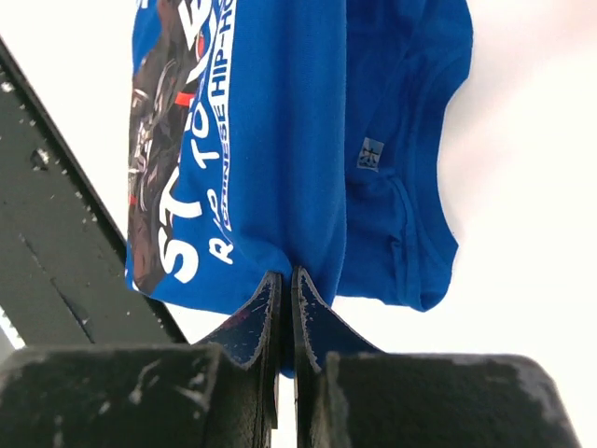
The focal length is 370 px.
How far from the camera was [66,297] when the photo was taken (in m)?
0.304

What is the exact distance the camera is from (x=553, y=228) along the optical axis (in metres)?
0.264

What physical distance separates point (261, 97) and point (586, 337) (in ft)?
0.970

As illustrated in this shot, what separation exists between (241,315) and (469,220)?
0.229 meters

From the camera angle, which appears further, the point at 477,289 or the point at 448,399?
the point at 477,289

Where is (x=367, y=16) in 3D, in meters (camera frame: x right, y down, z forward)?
(0.049, -0.149, 0.257)

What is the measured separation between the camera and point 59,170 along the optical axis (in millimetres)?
299

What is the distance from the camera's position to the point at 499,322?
0.903 ft

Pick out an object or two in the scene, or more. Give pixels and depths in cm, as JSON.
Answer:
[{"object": "shirt", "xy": [280, 139], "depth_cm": 13.4}]

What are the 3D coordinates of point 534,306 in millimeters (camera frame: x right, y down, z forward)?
(178, 61, 271)

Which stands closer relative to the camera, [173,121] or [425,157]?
[173,121]

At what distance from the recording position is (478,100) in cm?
26.2

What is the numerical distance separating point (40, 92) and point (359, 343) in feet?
1.133

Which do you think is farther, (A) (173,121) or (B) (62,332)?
(B) (62,332)

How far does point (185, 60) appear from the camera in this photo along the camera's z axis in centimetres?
19.0

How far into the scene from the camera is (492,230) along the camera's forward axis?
270 millimetres

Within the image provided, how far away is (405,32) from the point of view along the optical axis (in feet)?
0.845

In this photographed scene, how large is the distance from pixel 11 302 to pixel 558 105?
46.0 centimetres
